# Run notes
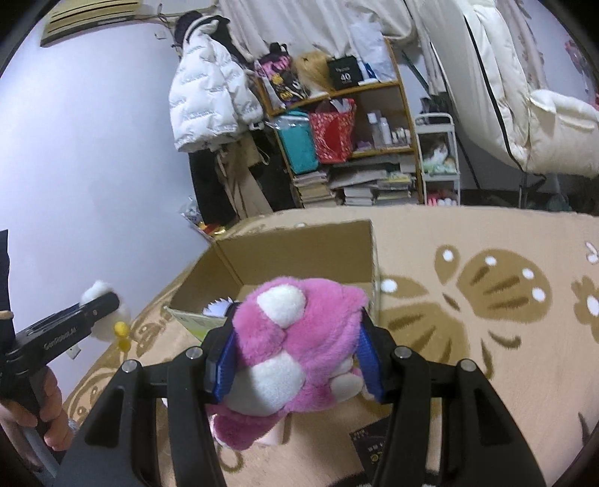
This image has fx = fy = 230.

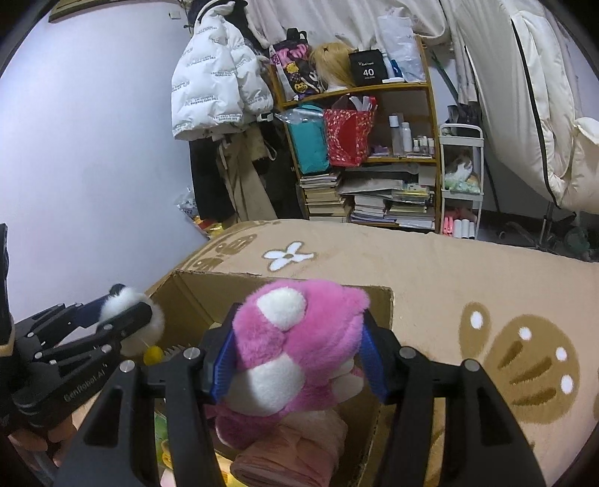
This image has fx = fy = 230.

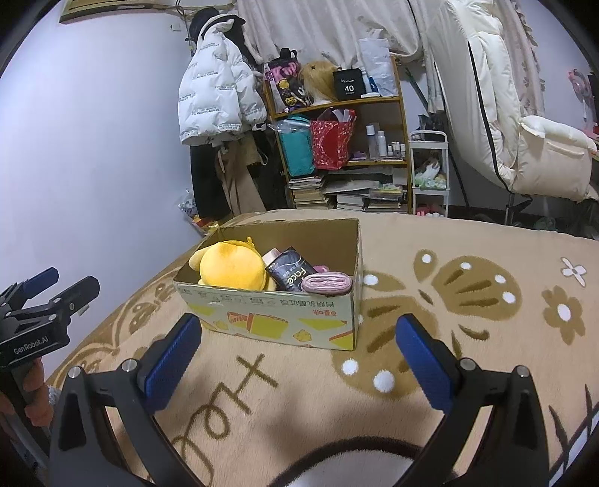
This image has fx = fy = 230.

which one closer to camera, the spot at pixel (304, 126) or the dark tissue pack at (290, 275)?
The dark tissue pack at (290, 275)

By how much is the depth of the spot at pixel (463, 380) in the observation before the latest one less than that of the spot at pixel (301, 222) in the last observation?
29.2 centimetres

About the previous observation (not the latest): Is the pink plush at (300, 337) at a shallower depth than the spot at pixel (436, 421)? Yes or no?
Yes

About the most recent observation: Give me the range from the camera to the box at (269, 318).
26.5 centimetres

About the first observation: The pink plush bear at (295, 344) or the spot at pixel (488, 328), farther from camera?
The spot at pixel (488, 328)

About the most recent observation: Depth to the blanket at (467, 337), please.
22.9 centimetres

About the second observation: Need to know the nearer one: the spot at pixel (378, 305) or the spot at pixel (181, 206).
The spot at pixel (378, 305)

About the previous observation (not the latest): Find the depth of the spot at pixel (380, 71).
69.7 centimetres

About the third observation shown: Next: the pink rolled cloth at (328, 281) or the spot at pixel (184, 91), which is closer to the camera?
The pink rolled cloth at (328, 281)

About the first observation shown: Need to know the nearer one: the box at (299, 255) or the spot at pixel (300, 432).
The spot at pixel (300, 432)

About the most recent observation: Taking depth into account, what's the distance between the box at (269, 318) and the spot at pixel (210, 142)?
107.4 centimetres

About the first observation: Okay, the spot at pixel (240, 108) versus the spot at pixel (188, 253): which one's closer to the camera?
The spot at pixel (240, 108)

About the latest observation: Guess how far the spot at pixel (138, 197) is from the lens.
106.3 centimetres

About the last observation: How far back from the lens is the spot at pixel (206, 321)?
32.9 centimetres

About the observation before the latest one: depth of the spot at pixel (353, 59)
71.4 centimetres

